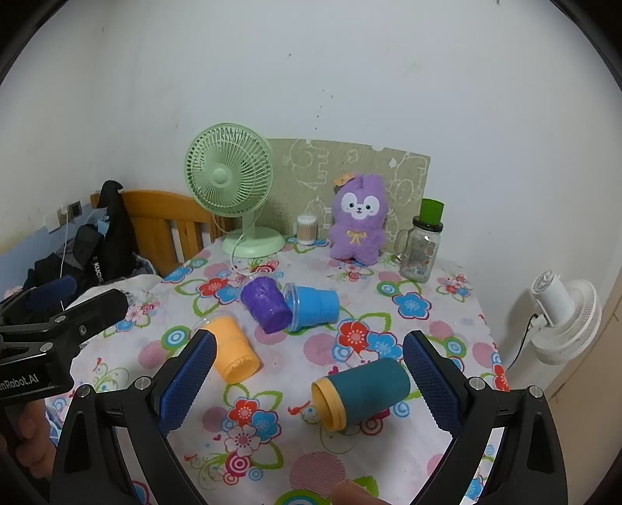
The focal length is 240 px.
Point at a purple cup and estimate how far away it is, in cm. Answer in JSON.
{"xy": [266, 304], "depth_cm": 35.1}
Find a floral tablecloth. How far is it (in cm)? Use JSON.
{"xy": [272, 447], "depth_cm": 20.8}
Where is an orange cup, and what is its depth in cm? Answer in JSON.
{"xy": [233, 350], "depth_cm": 26.9}
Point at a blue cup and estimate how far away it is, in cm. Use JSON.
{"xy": [314, 308], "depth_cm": 35.7}
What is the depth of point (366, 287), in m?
0.496
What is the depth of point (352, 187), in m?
0.560
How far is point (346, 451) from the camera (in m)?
0.206
